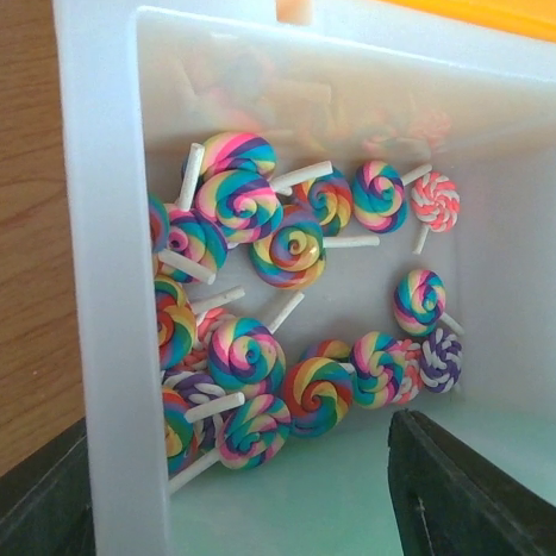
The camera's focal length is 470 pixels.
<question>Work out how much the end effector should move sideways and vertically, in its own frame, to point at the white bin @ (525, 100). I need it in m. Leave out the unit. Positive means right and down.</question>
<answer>[0.065, -0.062]</answer>
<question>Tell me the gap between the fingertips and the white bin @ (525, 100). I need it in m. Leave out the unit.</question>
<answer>0.102</answer>
